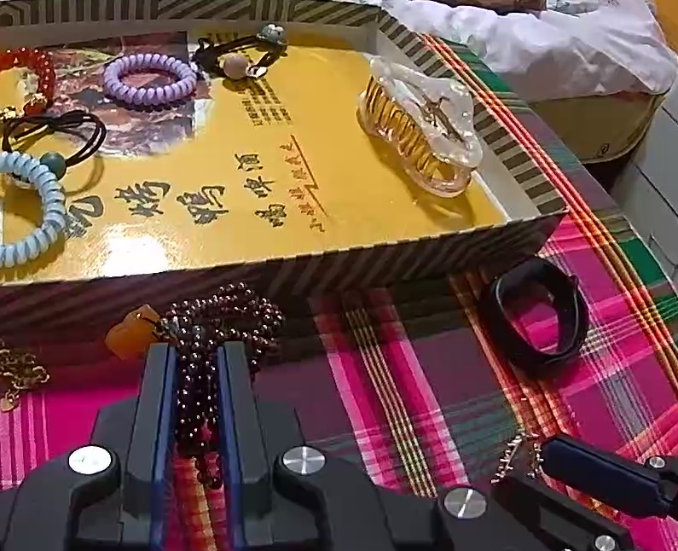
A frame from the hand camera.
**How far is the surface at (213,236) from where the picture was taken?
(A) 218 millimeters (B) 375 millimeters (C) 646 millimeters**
A

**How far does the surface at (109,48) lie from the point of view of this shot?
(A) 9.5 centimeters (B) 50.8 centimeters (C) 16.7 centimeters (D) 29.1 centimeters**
D

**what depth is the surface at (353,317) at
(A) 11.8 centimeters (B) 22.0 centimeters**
B

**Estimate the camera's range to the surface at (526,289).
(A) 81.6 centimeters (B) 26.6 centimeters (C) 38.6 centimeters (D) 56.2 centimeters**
B

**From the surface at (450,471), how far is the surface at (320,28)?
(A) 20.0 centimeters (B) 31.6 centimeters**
B

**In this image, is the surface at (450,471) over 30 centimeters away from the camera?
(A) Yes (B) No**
B

